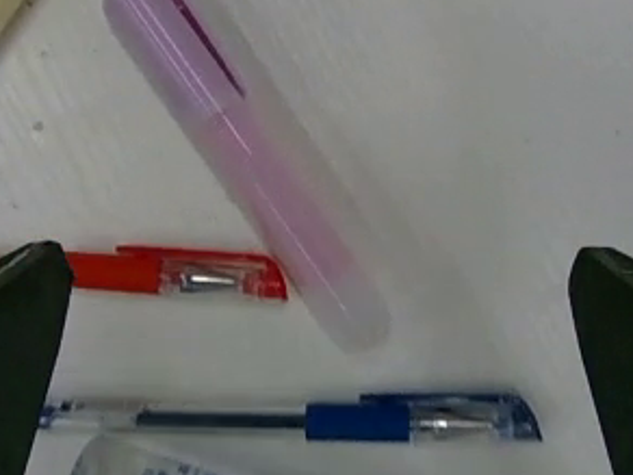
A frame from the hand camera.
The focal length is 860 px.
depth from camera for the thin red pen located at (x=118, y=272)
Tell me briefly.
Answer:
0.244 metres, roughly.
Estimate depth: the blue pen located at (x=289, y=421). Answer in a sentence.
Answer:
I'd estimate 0.251 metres.
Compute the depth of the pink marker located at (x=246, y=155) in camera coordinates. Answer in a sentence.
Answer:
It's roughly 0.239 metres from the lens.
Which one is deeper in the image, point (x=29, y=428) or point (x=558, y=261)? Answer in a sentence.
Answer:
Point (x=558, y=261) is the farther one.
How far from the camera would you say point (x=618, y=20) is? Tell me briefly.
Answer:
Somewhere near 0.225 metres.
